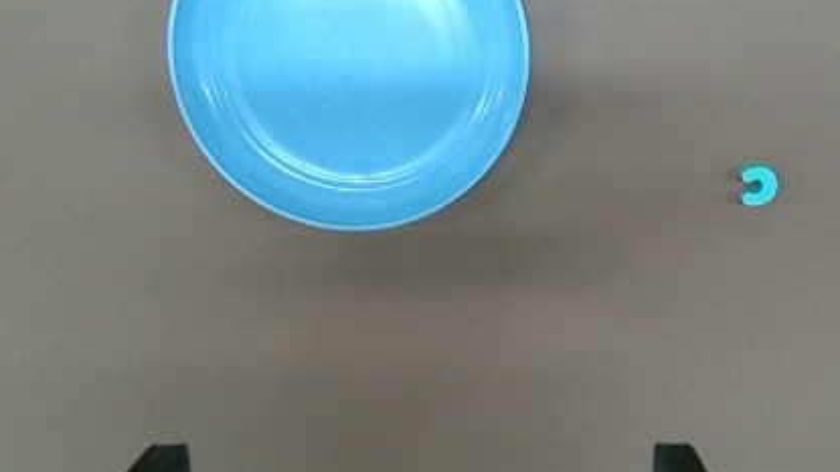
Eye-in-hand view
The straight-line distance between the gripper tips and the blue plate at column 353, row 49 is 32.2 centimeters.
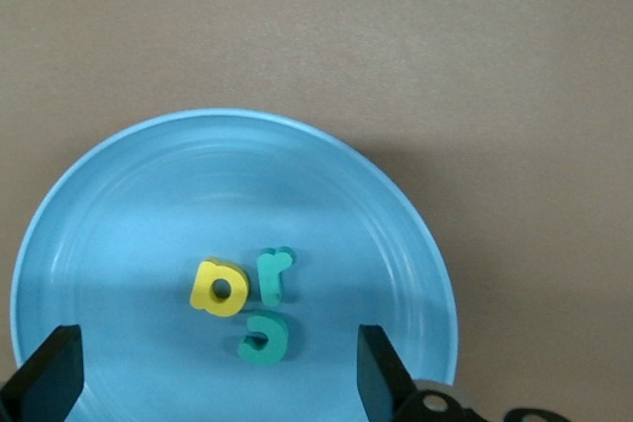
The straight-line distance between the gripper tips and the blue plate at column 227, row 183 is 7.3 centimeters.
